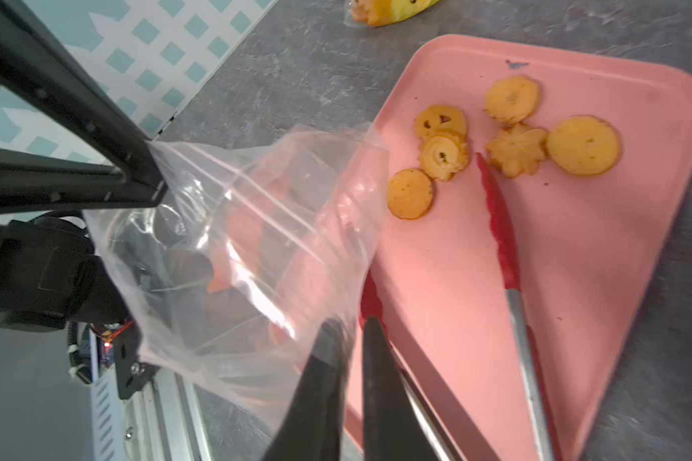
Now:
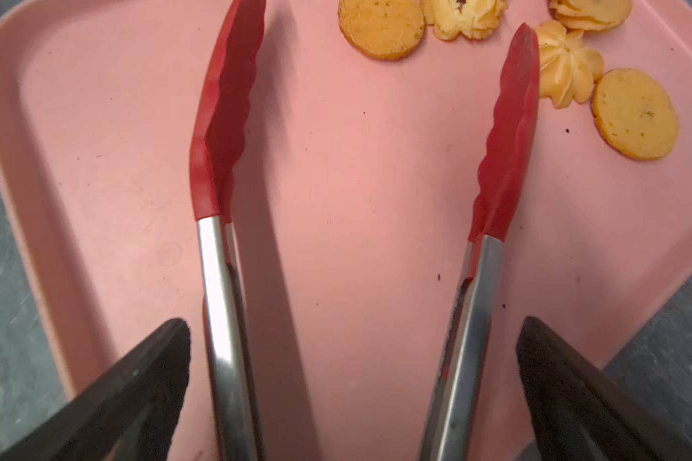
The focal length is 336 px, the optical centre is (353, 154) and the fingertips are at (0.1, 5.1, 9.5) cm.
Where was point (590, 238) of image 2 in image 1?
[596, 244]
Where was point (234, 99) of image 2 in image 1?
[365, 287]
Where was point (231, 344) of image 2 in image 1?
[418, 409]
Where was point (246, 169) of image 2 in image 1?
[388, 316]
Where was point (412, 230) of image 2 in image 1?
[483, 302]
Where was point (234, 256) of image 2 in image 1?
[402, 365]
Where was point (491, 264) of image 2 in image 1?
[517, 304]
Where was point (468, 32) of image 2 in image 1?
[455, 170]
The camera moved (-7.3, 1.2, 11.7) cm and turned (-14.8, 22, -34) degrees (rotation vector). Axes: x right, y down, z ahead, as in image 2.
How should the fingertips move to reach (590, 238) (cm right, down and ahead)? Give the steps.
Same point in image 1: (596, 244)
Lens distortion: small
Corrected for the turn = (596, 244) rotated by (14.8, -22, 34) degrees = (385, 216)
Shift in x = 385 − 590 = -205 px
Pixels from centre = 385 − 353 = 32 px
Depth = (focal length × move right − pixels from centre × move ahead) ÷ shift = (336 × (-7.3) − 32 × 11.7) ÷ (-205) = (-2452.8 − 374.4) ÷ (-205) = -2827.2 ÷ (-205) = 13.8 cm
Right of the camera ≈ 9.8 cm
Down from the camera ≈ 3.2 cm
From the fingertips = (right, down, depth) − fingertips = (9.8, 3.2, 13.8) − (0.1, 5.1, 9.5) = (9.7, -1.9, 4.3) cm
Between the fingers? no
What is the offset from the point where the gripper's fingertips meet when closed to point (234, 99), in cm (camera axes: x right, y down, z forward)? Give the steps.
Same point in image 1: (365, 287)
Lens distortion: small, but non-square pixels can throw off triangulation
Depth ≈ 12.3 cm
Right of the camera = (x − centre x) × depth ÷ focal length = (234 − 353) × 12.3 ÷ 336 = -4.4 cm
Down from the camera = (y − centre y) × depth ÷ focal length = (99 − 154) × 12.3 ÷ 336 = -2.0 cm
From the fingertips = (right, down, depth) − fingertips = (-4.4, -2.0, 12.3) − (0.1, 5.1, 9.5) = (-4.5, -7.1, 2.8) cm
Between the fingers? no
